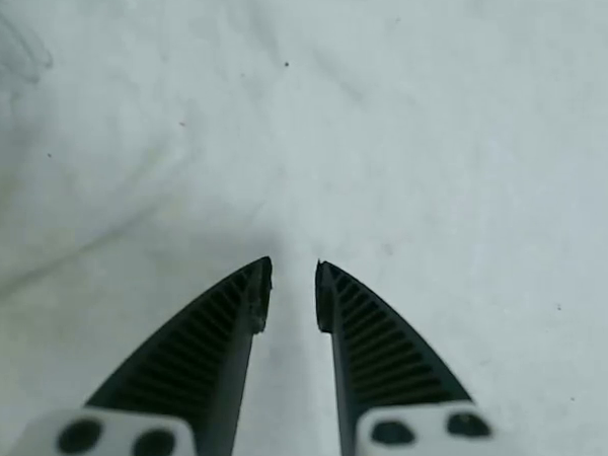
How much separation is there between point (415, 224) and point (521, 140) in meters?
0.044

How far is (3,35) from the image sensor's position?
13.3 centimetres

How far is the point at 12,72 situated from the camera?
5.30 inches

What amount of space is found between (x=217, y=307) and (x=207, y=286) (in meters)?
0.041

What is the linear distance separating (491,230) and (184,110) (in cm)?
10.7

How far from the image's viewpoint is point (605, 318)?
0.533ft

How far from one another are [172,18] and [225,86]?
0.024 metres

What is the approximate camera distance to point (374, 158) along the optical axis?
14.8 cm

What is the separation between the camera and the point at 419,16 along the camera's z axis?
14.2cm

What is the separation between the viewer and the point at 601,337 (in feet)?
0.536

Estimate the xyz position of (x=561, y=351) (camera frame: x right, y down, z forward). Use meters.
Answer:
(0.092, 0.044, 0.163)

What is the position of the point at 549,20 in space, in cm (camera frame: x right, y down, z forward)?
(8.0, -6.8, 14.8)

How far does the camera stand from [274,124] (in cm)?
14.3

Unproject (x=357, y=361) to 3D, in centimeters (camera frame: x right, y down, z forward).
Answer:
(1.1, 2.8, 9.6)

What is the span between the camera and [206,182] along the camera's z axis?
14.4cm

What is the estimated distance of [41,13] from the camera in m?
0.133

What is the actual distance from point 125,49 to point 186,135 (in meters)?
0.030

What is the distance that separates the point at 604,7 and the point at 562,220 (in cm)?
7.1
